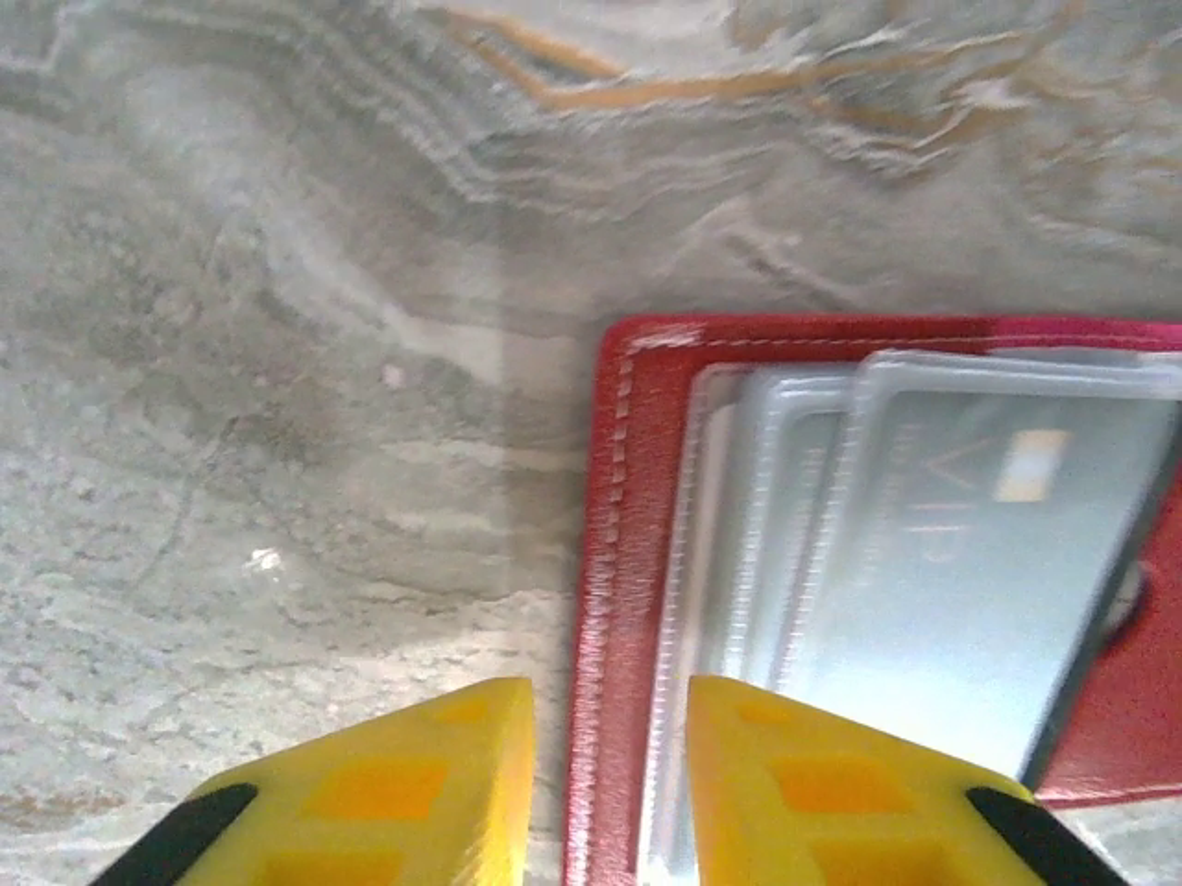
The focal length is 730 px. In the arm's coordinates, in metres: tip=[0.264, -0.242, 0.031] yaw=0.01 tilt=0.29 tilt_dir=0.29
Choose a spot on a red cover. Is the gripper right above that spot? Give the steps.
Red cover: pixel (1118, 752)
Where the gripper would land: (580, 643)
Error right in the image ≈ 0.108 m
Error up in the image ≈ -0.043 m
Image right, in the arm's axes = (cos(yaw), sin(yaw)) = (cos(0.01), sin(0.01)) = (1.000, 0.010)
Image up, in the arm's axes = (-sin(yaw), cos(yaw)) = (-0.010, 1.000)
Move = error right × image right + error up × image up = 0.108 × (1.000, 0.010) + (-0.043) × (-0.010, 1.000) = (0.108, -0.042) m
Goal = tip + move = (0.264, -0.242) + (0.108, -0.042) = (0.372, -0.284) m
Length of the move = √(0.108² + (-0.042)²) = 0.116 m
Lined up (within 0.02 m)? 0.116 ≥ 0.02, so no
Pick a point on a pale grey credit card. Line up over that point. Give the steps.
Pale grey credit card: pixel (994, 488)
Where the gripper would land: (580, 643)
Error right in the image ≈ 0.064 m
Error up in the image ≈ 0.019 m
Image right, in the arm's axes = (cos(yaw), sin(yaw)) = (cos(0.01), sin(0.01)) = (1.000, 0.010)
Image up, in the arm's axes = (-sin(yaw), cos(yaw)) = (-0.010, 1.000)
Move = error right × image right + error up × image up = 0.064 × (1.000, 0.010) + 0.019 × (-0.010, 1.000) = (0.064, 0.020) m
Goal = tip + move = (0.264, -0.242) + (0.064, 0.020) = (0.328, -0.222) m
Length of the move = √(0.064² + 0.020²) = 0.067 m
Already lined up (within 0.02 m)? 0.067 ≥ 0.02, so no
